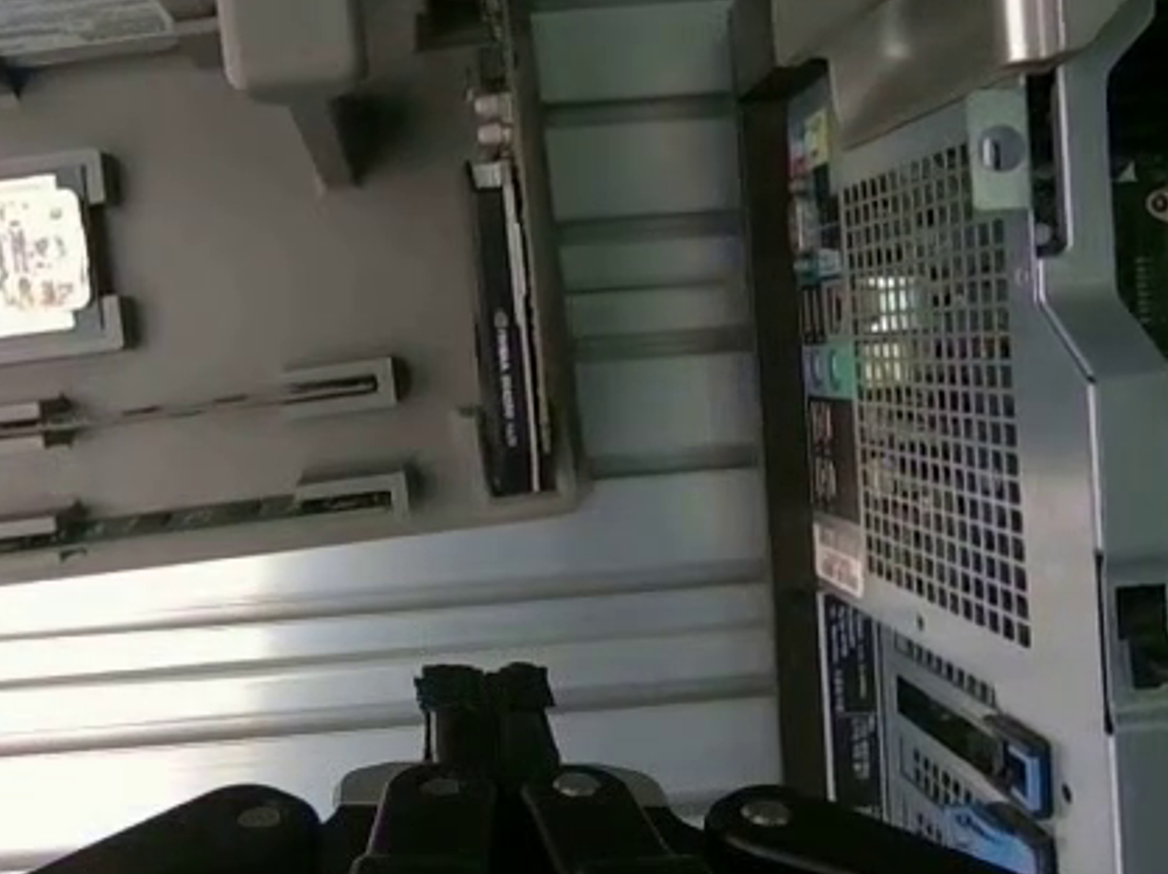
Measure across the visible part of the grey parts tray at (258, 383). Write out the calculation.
Physical size ≈ 16.5 cm
Opposite edges: (199, 39), (264, 551)
Apparent size = sqrt((264 - 199)^2 + (551 - 39)^2) = 516 px
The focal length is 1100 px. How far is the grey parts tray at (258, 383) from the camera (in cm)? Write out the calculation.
Distance from the camera = focal length * physical size / apparent size = 1100 * 16.5 / 516 = 35.2 cm
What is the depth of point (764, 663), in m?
0.371
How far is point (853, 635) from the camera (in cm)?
35.8
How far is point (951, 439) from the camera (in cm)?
26.1
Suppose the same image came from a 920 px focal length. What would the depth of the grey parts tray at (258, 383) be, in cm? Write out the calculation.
Distance from the camera = focal length * physical size / apparent size = 920 * 16.5 / 516 = 29.4 cm
